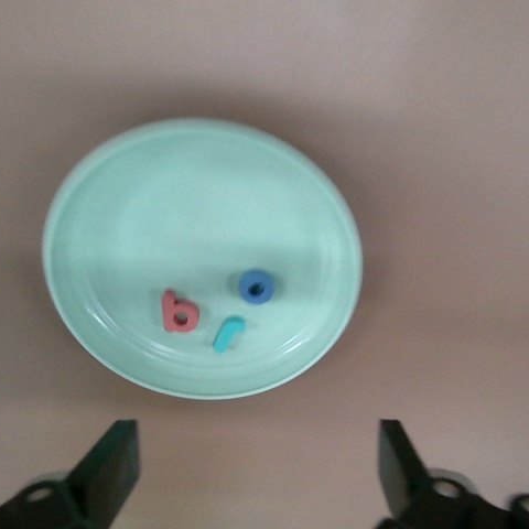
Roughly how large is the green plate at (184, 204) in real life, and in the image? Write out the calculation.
Physical span ≈ 19.8 cm
Opposite edges: (43, 258), (360, 258)
Span in the image = 360 - 43 = 317 px
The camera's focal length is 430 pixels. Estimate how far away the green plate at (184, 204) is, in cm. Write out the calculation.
Distance from the camera = focal length * physical span / span in the image = 430 * 19.8 / 317 = 26.9 cm
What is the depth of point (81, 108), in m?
0.252
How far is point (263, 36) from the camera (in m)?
0.242
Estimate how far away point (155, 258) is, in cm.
29.3
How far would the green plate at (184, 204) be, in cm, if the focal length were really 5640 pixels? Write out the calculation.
Distance from the camera = focal length * physical span / span in the image = 5640 * 19.8 / 317 = 352.3 cm
